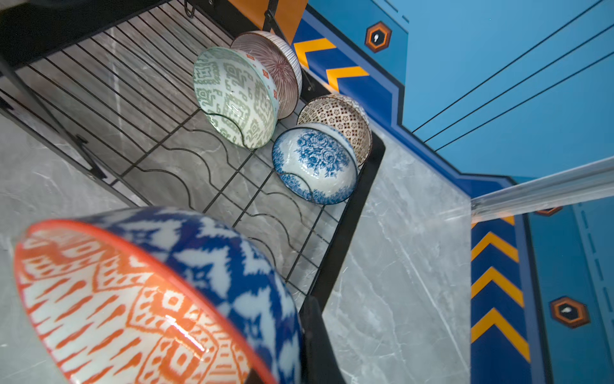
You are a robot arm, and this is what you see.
[request] What's the distance from my viewpoint to point x=117, y=332? Report lengths in cm. A rough figure will do. Format: JSON
[reply] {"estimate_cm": 10}
[request] Point x=513, y=255 is further than point x=299, y=270 by how much? Report lengths in cm. A rough figure will do. Format: JSON
[reply] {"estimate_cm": 15}
[request] am i right that point x=516, y=62 is further from camera than the free dish rack located at x=345, y=233
Format: JSON
[reply] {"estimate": true}
[request] what is distance of point x=125, y=50 to the camera
Report lengths in cm. A rough figure will do. Format: JSON
[reply] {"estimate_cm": 30}
